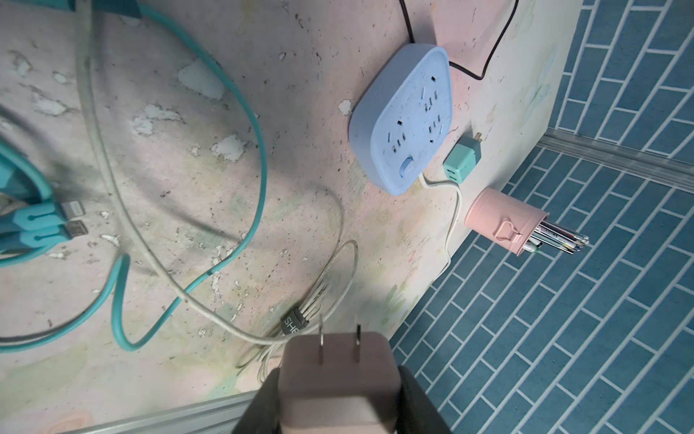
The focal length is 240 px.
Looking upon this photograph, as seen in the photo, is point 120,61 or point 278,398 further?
point 120,61

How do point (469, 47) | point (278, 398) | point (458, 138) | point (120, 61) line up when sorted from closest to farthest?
point (278, 398), point (120, 61), point (469, 47), point (458, 138)

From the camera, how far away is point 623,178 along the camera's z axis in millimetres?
550

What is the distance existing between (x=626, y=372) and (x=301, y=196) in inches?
27.28

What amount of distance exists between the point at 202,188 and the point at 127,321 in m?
0.101

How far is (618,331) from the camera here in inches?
19.02

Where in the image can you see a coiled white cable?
(312, 301)

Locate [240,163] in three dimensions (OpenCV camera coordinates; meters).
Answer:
(-0.065, -0.042, 0.159)

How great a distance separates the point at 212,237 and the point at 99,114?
0.085 m

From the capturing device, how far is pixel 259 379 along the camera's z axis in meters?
0.312

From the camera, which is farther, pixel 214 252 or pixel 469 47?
pixel 469 47

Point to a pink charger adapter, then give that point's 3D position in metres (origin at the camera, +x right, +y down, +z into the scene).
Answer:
(338, 372), at (0.000, 0.042, 0.078)

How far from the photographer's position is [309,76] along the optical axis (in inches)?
6.28

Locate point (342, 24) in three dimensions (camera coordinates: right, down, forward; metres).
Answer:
(0.002, -0.125, 0.156)

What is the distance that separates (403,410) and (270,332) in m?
0.229

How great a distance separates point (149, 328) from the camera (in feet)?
0.583

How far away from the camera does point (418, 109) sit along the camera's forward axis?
0.651 ft

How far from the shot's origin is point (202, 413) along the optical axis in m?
0.270

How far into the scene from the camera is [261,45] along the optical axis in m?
0.134
